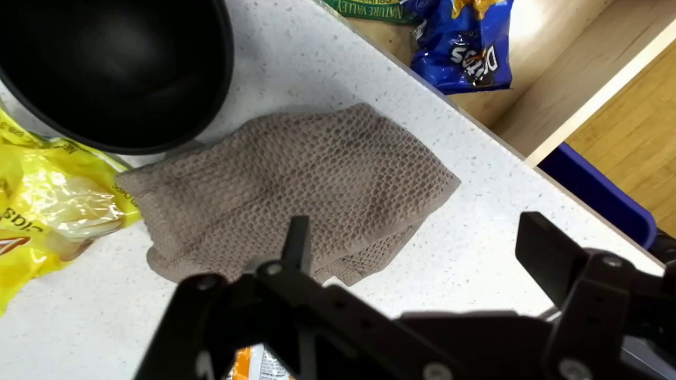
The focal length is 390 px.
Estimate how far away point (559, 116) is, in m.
0.335
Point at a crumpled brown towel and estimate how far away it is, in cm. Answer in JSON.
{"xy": [317, 179], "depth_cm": 24.2}
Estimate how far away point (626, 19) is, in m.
0.329
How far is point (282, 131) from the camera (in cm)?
22.6
